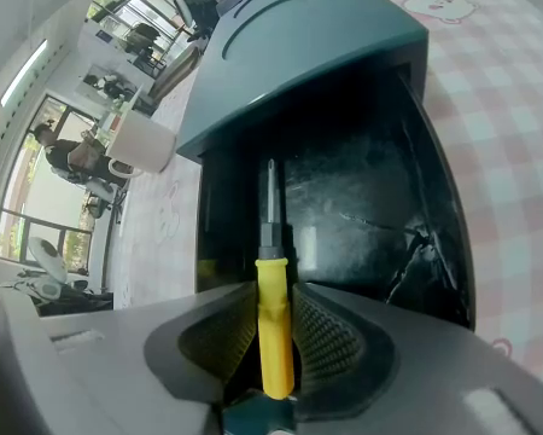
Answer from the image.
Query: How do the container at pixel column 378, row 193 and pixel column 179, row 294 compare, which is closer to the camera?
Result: That's the container at pixel column 378, row 193.
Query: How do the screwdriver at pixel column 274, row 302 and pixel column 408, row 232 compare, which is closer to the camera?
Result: That's pixel column 408, row 232.
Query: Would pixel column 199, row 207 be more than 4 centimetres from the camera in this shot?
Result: yes
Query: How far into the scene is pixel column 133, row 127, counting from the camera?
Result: 20.8 centimetres, roughly.
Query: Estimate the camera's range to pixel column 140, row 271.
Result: Around 26.6 centimetres.
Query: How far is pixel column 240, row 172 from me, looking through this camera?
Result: Roughly 13.1 centimetres from the viewpoint.
